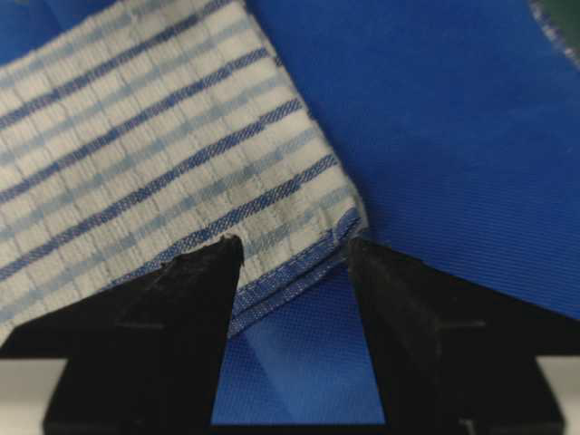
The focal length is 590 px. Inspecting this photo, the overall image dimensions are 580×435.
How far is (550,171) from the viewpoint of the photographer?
23.1 centimetres

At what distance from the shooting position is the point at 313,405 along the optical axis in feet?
0.687

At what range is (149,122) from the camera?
0.232m

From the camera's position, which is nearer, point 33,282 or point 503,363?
point 503,363

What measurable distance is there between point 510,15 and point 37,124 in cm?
19.9

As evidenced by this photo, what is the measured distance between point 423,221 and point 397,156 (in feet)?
0.092

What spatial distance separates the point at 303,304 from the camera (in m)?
0.218

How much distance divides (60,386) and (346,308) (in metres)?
0.153

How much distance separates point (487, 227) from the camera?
0.225 m

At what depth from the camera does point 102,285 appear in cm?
21.6

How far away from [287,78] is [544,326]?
172mm

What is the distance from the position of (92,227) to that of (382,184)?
112 mm

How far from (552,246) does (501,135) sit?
0.048 metres

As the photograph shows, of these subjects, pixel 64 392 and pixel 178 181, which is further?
pixel 178 181

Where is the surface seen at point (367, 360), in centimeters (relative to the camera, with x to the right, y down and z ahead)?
(2.9, 4.9, 21.4)

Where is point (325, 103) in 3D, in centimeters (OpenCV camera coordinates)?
(1.6, -4.9, 23.7)

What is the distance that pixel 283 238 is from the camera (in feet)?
0.719

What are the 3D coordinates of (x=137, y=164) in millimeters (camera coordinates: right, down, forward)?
(-58, -24, 228)

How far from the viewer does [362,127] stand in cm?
23.5

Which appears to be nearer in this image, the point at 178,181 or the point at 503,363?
the point at 503,363

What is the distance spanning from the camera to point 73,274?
0.715 feet
